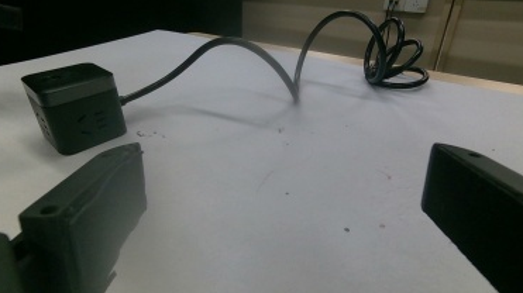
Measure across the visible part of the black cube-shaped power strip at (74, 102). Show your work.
True size ≈ 7.1 cm
Edge pixels: (63, 68), (90, 147)
Size in the image = √((90 − 63)² + (147 − 68)²) = 83 px
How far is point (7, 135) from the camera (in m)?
0.283
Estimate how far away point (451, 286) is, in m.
0.148
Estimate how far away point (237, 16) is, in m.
1.510
